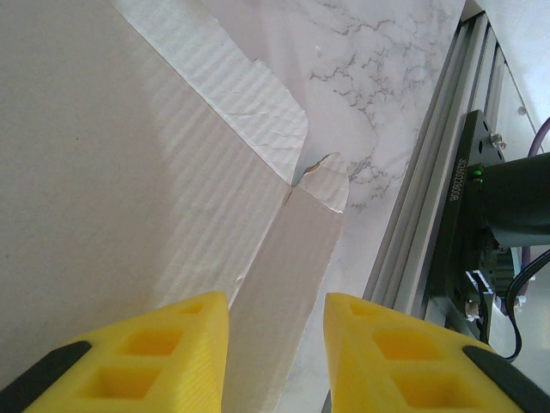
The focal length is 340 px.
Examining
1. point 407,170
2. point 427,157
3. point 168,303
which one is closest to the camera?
point 168,303

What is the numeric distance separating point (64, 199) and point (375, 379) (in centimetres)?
8.0

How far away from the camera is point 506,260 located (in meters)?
0.26

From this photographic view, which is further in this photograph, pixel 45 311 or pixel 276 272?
pixel 276 272

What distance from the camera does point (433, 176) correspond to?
0.24 metres

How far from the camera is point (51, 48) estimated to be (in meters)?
0.09

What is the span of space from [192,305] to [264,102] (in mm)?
86

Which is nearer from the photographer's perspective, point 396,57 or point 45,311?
point 45,311

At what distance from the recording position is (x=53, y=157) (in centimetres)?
8.3

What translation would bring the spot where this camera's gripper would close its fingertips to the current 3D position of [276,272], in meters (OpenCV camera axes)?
(0.000, -0.005, 0.028)

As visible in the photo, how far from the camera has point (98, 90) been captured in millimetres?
93

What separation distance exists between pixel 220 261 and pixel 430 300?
14.8cm

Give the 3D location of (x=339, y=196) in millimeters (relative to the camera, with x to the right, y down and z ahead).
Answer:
(29, -4, 149)

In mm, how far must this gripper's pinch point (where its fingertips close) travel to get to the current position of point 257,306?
22

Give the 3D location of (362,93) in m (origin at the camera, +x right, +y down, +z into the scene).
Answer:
(0.049, -0.062, 0.187)

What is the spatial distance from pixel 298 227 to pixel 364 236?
0.05 meters

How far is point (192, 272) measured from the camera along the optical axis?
0.335 ft

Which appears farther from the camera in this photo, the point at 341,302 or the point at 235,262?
the point at 235,262

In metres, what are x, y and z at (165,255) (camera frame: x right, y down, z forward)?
(-0.031, 0.015, 0.097)

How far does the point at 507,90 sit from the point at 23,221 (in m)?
0.52

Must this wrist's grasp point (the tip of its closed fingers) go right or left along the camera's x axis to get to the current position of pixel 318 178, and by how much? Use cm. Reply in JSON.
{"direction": "right", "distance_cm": 1.8}

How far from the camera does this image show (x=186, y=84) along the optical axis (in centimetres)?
11.2

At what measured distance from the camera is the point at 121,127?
9.6cm

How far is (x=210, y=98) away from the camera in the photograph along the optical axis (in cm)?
11.8

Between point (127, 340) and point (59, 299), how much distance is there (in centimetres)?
2.4

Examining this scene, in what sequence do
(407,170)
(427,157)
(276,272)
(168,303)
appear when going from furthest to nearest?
1. (427,157)
2. (407,170)
3. (276,272)
4. (168,303)

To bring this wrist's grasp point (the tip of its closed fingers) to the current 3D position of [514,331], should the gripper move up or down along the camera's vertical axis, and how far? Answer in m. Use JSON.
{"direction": "down", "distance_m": 0.078}
